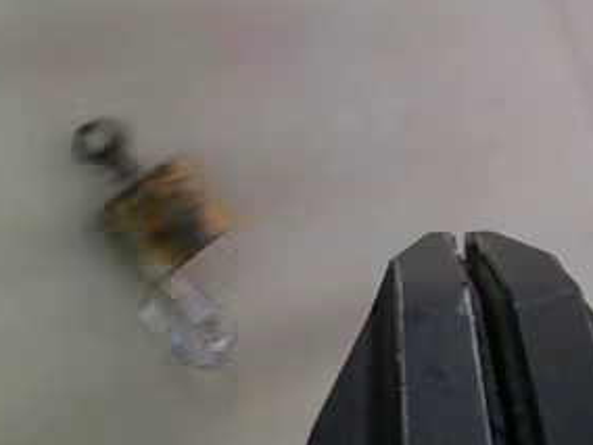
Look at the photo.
Point column 583, row 53 sits 323 millimetres from the camera.
Comparing point column 40, row 235 and point column 477, row 245, the smaller distance from the camera belongs to point column 477, row 245.
The estimated depth of point column 504, row 370 from the camera is 70 millimetres.
A string stretched from point column 504, row 370 to point column 583, row 53 would measure 284 millimetres.
Measured from the camera, point column 122, row 235 is 191 millimetres away.
